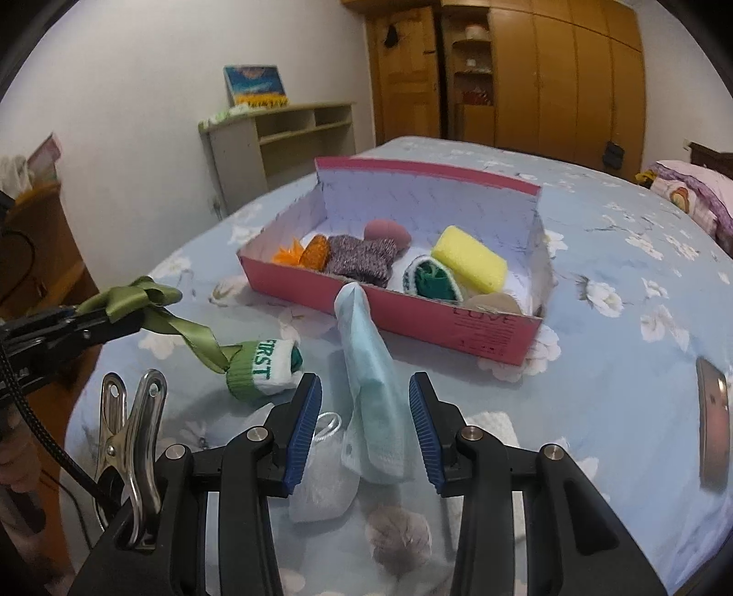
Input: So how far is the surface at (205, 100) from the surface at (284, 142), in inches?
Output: Roughly 27.9 in in a straight line.
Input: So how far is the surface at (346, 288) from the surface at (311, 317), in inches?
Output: Roughly 3.8 in in a straight line.
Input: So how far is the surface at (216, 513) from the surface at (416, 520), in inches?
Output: Roughly 4.9 in in a straight line.
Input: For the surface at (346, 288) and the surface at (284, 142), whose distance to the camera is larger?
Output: The surface at (284, 142), by depth.
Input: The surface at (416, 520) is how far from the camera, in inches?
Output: Its depth is about 4.9 in.
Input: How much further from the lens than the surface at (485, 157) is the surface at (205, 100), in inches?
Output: The surface at (205, 100) is farther by 9.2 in.
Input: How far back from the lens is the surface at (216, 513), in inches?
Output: The camera is 4.9 in from the surface at (216, 513).
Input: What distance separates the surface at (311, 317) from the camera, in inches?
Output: I'd say 9.9 in.
